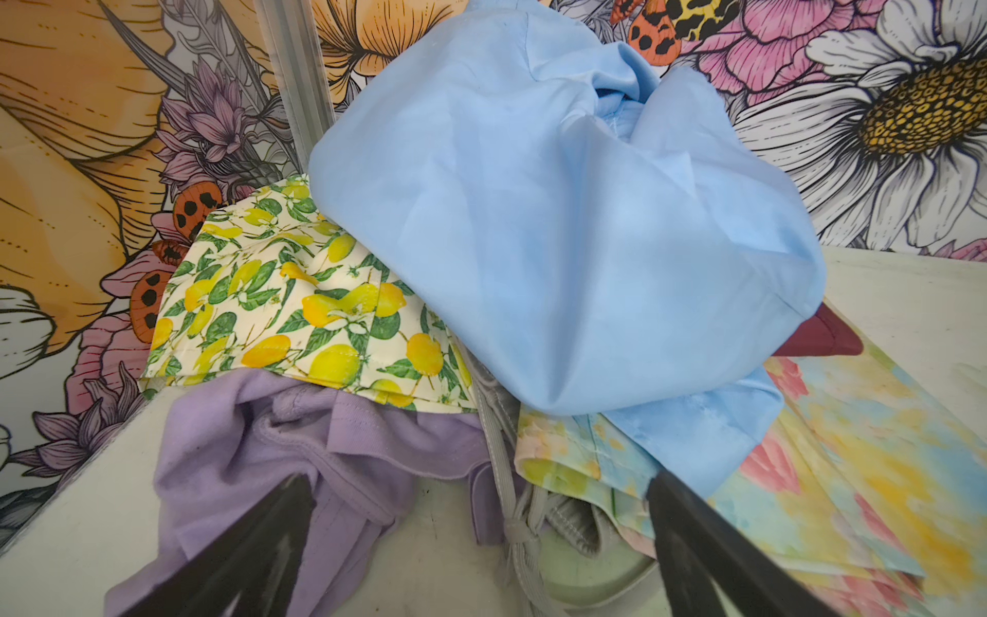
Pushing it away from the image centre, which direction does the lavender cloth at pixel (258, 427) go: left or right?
Left.
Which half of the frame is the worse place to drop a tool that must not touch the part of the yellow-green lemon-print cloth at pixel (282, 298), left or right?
Left.
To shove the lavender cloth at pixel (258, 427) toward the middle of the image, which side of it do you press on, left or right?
Left.
